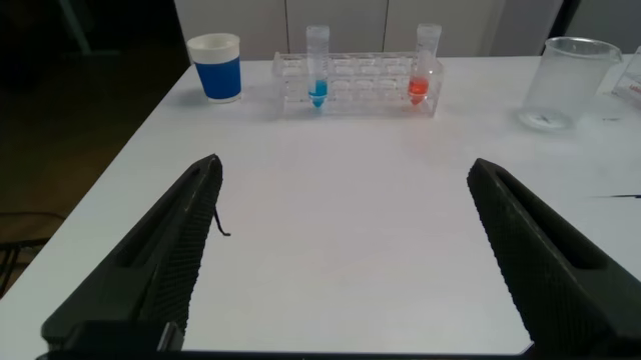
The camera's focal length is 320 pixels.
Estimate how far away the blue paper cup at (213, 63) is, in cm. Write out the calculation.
Real size ≈ 10.6 cm
Opposite edges: (212, 34), (216, 102)
Size in the image = √((216 − 212)² + (102 − 34)²) = 68 px
Depth = focal length × real size ÷ size in the image = 320 × 10.6 ÷ 68 = 49.9 cm
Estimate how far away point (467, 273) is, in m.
0.280
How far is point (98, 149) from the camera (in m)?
1.821
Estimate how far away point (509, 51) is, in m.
1.254
